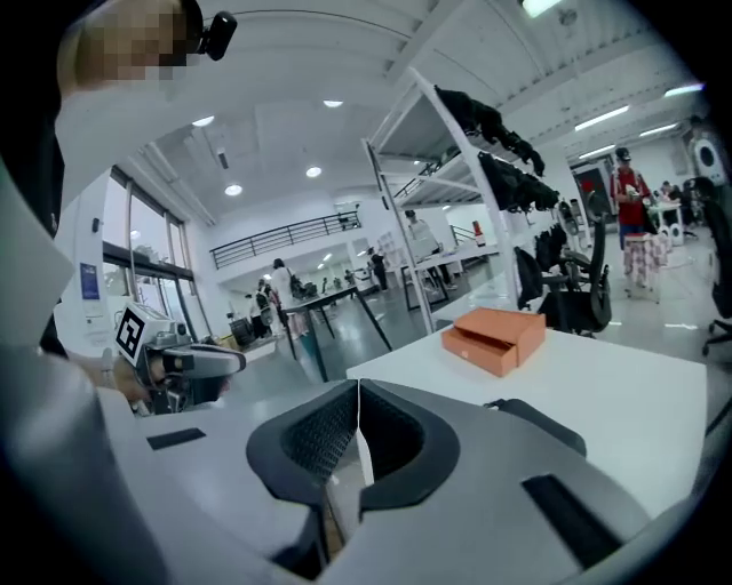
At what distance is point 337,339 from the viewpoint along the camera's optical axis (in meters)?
2.51

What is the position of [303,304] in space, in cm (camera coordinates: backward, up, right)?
(-133.0, -10.3, -47.6)

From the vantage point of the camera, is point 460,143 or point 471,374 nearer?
point 471,374

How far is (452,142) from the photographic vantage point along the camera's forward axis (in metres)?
1.01

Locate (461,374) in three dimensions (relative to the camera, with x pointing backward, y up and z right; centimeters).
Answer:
(-39.4, -21.7, 25.6)

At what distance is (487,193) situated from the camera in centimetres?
53.5

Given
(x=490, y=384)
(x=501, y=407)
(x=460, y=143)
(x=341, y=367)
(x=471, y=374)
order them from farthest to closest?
(x=341, y=367) → (x=460, y=143) → (x=471, y=374) → (x=490, y=384) → (x=501, y=407)

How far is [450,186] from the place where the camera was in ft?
3.05

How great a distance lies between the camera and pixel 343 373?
1530mm

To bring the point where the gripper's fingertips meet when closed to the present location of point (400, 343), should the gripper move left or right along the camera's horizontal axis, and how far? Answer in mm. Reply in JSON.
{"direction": "right", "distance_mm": 397}

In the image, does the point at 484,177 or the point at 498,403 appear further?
the point at 484,177

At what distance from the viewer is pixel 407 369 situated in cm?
51.1

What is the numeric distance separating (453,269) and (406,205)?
327.7cm

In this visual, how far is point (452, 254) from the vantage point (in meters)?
0.86

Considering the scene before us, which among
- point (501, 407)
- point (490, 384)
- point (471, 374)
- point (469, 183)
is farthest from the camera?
point (469, 183)

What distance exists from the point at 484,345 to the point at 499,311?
0.13 metres

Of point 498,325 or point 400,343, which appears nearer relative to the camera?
point 498,325

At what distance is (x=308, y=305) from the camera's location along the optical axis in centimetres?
131.4

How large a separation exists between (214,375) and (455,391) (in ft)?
1.50

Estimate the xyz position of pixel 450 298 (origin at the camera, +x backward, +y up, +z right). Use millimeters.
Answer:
(-2587, -116, 1371)

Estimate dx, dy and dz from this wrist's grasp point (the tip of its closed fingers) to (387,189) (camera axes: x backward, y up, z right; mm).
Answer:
(-921, 721, 159)

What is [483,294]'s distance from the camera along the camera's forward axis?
117.4 cm

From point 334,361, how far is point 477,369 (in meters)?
1.67

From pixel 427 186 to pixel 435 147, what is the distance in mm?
611

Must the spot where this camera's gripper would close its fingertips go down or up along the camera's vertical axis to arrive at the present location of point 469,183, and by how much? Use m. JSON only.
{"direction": "up", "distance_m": 0.743}

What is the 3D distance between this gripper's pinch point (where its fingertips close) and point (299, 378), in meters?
1.93

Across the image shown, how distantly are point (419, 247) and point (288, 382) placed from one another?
239.8cm
